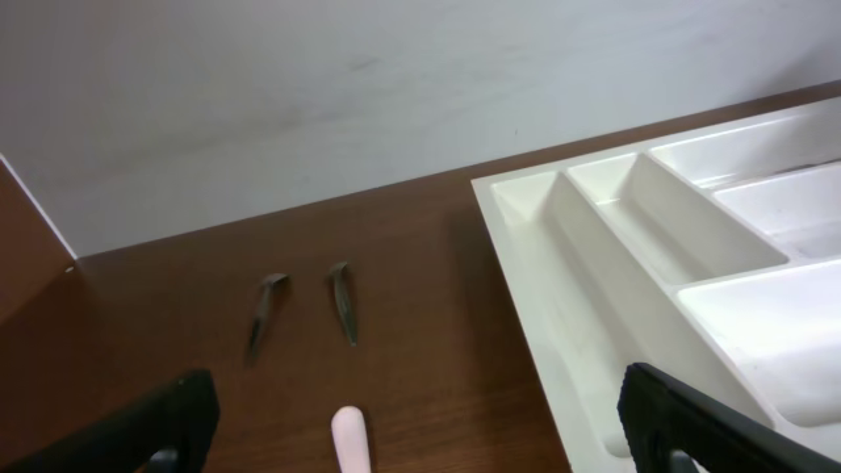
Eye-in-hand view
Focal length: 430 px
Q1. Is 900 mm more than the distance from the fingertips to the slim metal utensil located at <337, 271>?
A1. Yes

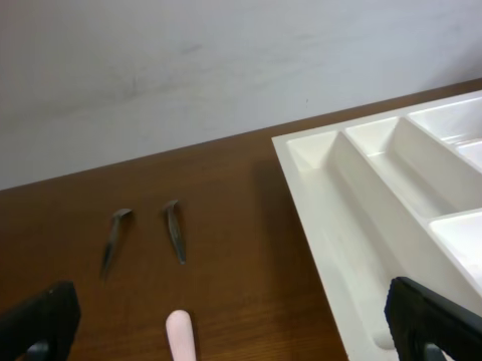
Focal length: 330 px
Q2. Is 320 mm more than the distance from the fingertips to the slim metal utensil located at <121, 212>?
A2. No

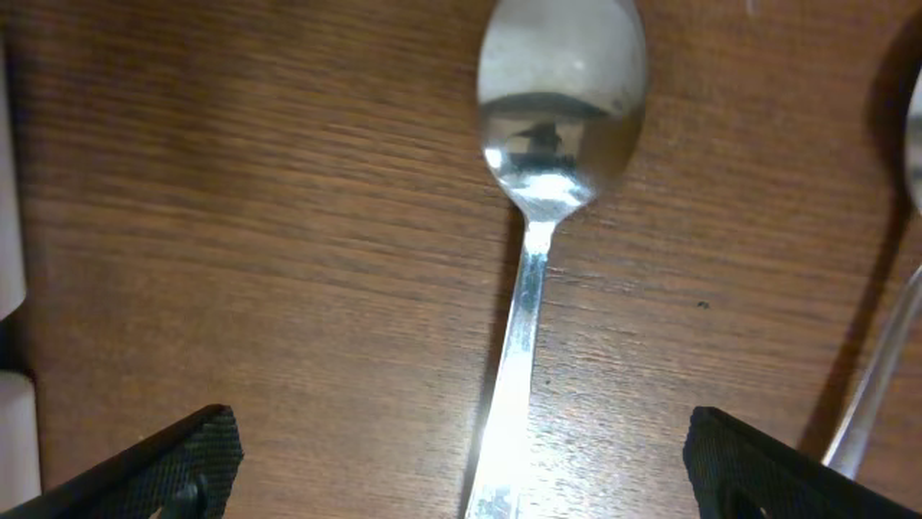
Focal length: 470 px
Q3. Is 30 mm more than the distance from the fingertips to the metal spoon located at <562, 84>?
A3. No

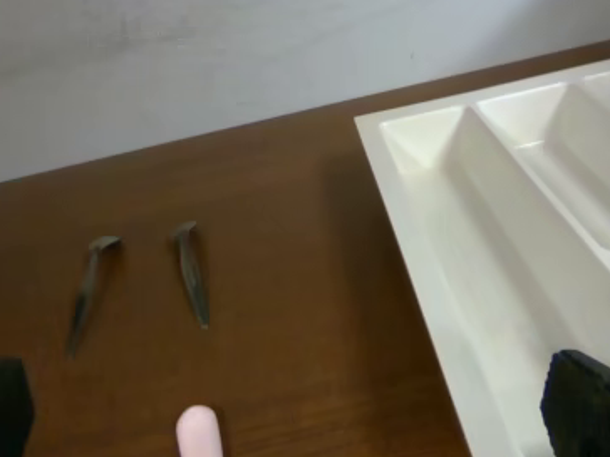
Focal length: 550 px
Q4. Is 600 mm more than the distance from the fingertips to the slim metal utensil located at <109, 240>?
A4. Yes

